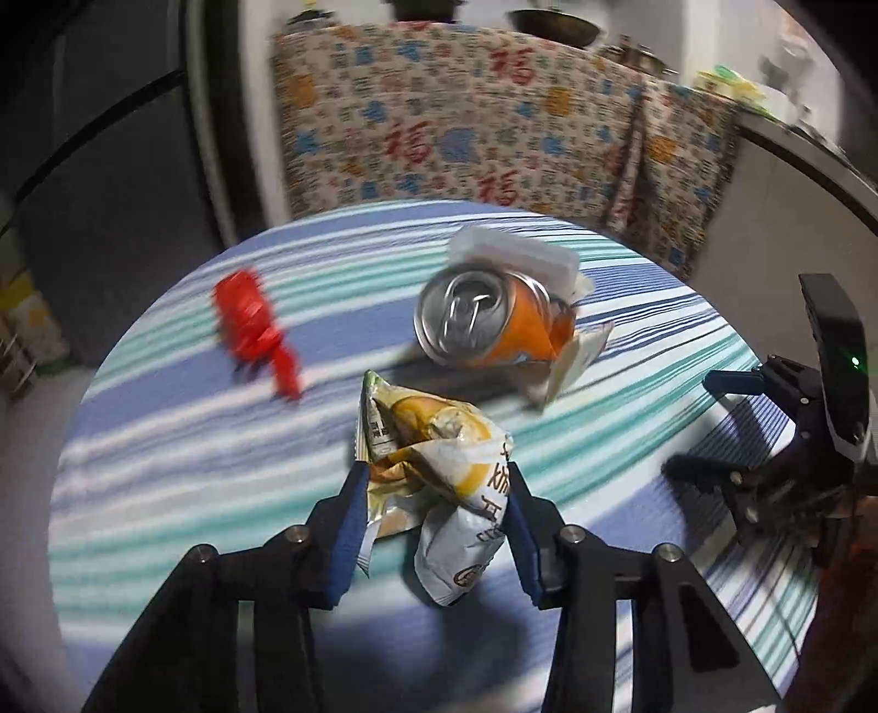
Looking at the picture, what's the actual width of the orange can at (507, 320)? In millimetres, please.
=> 45 millimetres.
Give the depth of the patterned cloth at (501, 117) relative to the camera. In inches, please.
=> 24.5 inches.
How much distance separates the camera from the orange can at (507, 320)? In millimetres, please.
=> 134 millimetres.
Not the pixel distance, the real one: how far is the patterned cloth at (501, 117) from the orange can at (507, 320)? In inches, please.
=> 31.1 inches.
